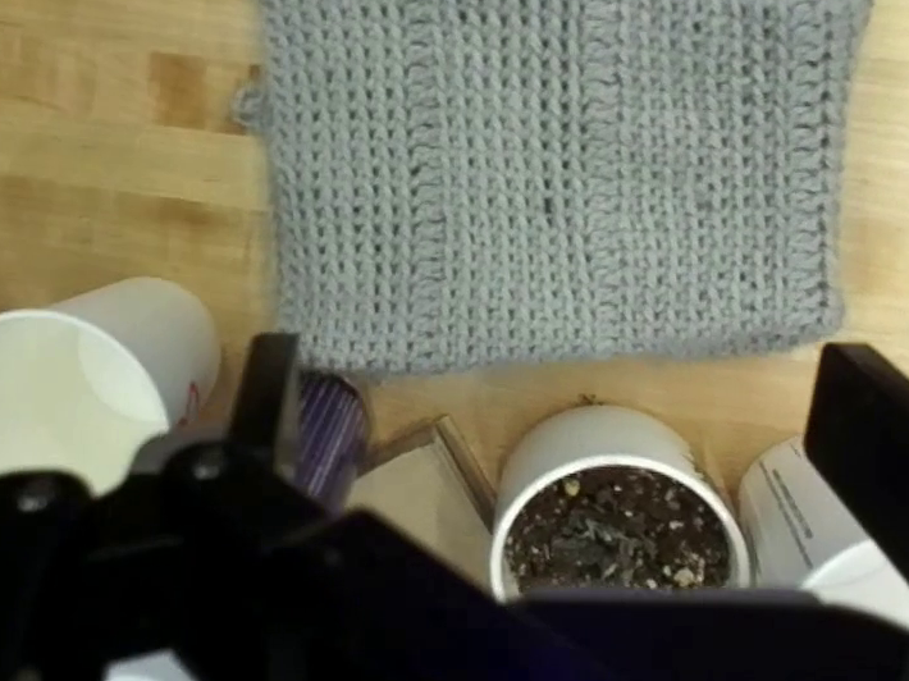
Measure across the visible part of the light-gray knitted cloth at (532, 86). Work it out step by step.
Physical size: about 20.4 cm
Endpoints: (238, 104), (853, 68)
Size in pixels = sqrt((853 - 238)^2 + (104 - 68)^2) = 616 px
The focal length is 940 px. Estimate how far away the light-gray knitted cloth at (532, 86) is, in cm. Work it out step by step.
Depth = focal length * physical size / size in pixels = 940 * 20.4 / 616 = 31.1 cm
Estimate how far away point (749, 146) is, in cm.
30.5
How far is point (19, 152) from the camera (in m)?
0.357
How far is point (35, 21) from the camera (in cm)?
34.5
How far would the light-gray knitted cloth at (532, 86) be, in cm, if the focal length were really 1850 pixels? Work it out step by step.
Depth = focal length * physical size / size in pixels = 1850 * 20.4 / 616 = 61.3 cm
